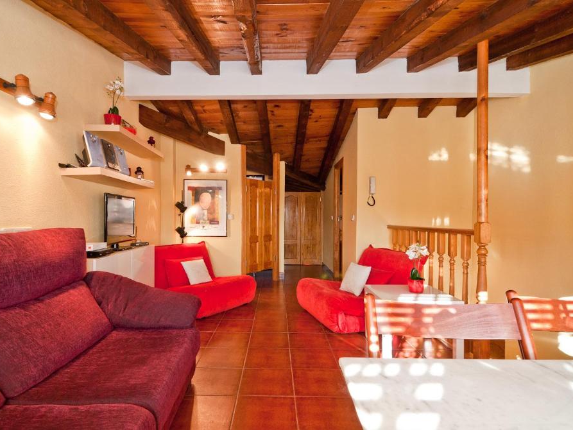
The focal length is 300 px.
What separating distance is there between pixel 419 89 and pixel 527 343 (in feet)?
10.2

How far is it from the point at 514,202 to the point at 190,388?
4.00 metres

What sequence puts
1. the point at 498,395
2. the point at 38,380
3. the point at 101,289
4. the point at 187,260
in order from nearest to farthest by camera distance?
the point at 498,395, the point at 38,380, the point at 101,289, the point at 187,260

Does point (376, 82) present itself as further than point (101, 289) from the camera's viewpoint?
Yes

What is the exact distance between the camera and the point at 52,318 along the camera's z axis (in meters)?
1.54

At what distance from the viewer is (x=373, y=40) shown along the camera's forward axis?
3.04 meters

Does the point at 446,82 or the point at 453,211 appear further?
the point at 453,211

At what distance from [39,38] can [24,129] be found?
0.71 metres

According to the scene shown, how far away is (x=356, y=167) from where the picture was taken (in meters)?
4.65

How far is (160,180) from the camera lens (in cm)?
484

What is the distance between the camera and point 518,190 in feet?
12.1

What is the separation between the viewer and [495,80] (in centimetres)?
355

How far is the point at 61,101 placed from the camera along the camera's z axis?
2.39 meters

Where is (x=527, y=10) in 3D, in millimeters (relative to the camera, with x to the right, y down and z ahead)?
(1761, -1498, 2287)

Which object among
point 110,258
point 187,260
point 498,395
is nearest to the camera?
point 498,395

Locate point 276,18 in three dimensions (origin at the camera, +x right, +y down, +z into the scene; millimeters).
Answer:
(-94, -1735, 2688)

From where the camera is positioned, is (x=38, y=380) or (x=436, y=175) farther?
(x=436, y=175)

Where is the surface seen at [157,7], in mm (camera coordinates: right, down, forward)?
(-937, -1504, 2182)

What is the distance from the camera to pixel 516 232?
12.1ft

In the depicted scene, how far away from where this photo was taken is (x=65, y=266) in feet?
5.92

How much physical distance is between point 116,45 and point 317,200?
5.96 metres

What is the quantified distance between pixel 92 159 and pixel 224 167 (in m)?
3.02

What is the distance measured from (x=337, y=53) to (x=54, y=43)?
8.48 feet
